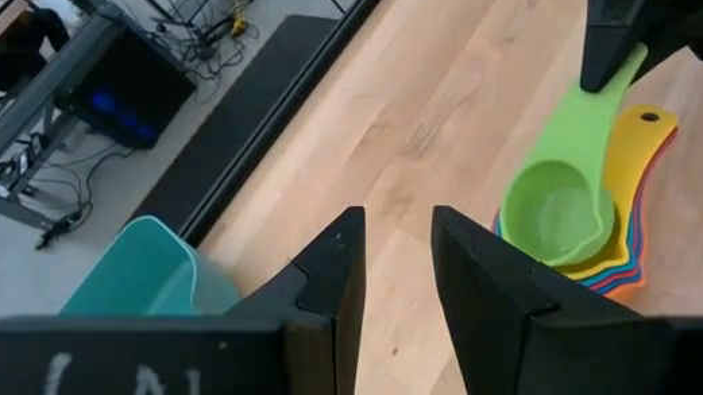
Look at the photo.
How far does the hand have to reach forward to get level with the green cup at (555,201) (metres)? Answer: 0.142 metres
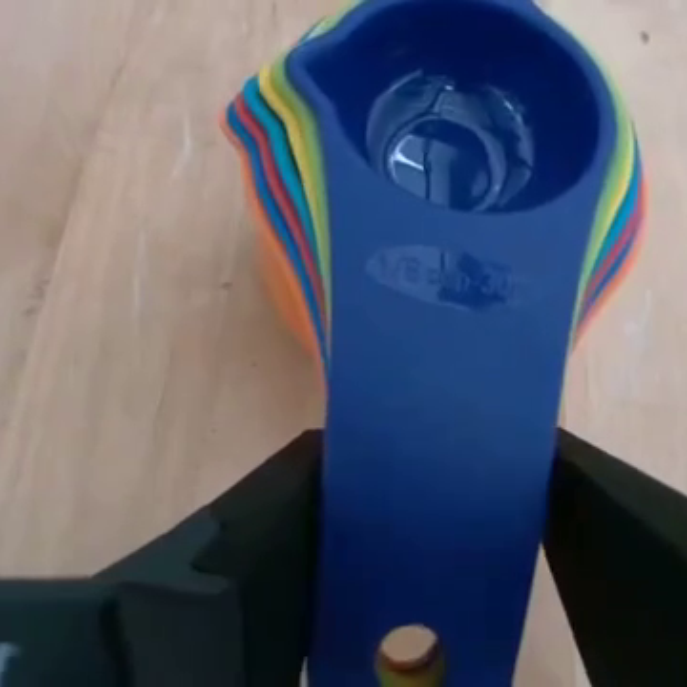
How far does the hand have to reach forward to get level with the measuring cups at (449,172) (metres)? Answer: 0.014 metres
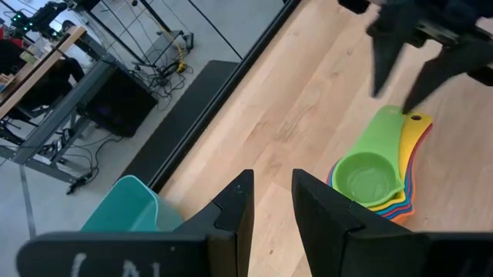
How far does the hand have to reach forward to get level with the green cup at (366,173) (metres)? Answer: 0.147 metres
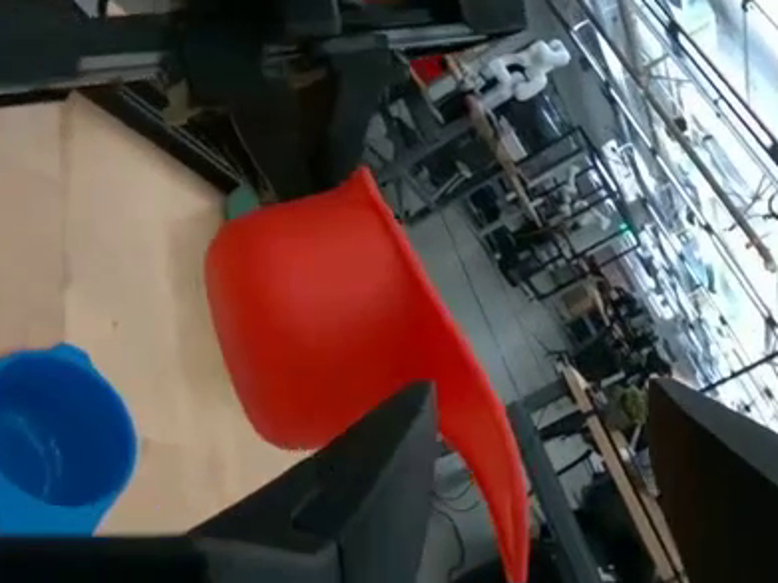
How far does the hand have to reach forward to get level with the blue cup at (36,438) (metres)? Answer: 0.178 metres
